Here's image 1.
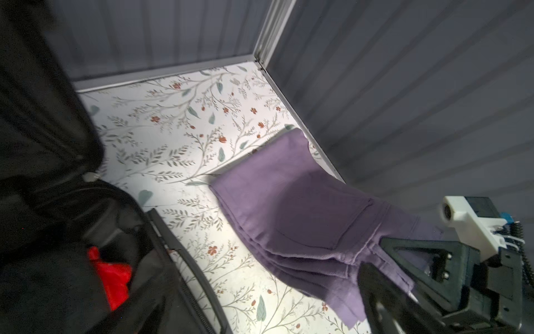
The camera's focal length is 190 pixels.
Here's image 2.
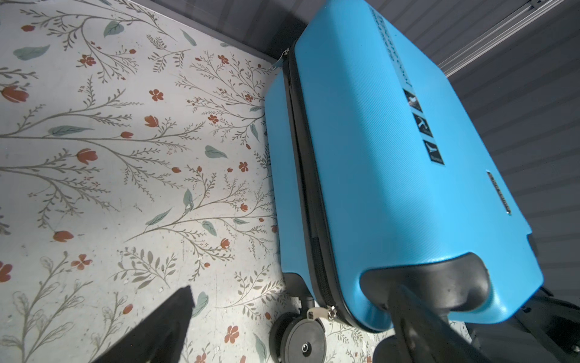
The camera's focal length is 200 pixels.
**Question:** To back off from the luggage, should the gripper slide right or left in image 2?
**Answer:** Left

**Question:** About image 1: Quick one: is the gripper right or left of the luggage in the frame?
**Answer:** Right

